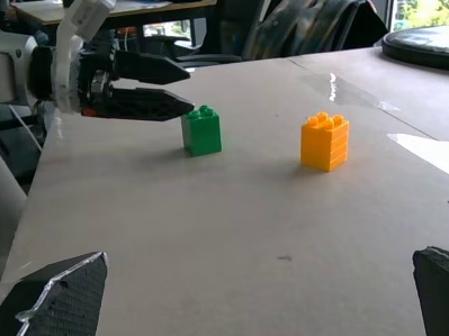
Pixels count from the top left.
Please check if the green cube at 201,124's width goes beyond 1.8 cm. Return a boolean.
true
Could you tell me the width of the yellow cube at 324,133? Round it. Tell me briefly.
Close to 4 cm.
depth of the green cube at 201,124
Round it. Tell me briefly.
About 42 cm.
